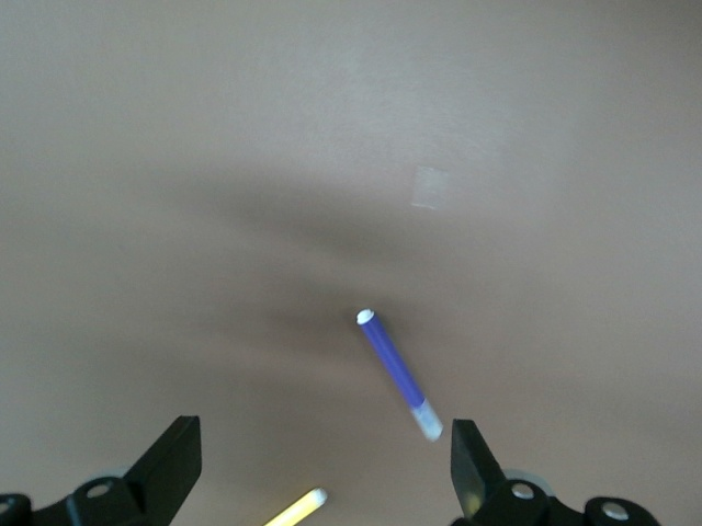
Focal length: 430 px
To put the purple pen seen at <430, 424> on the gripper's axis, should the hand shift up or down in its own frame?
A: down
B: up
A

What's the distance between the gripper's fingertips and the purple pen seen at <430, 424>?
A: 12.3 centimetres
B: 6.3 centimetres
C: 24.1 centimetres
C

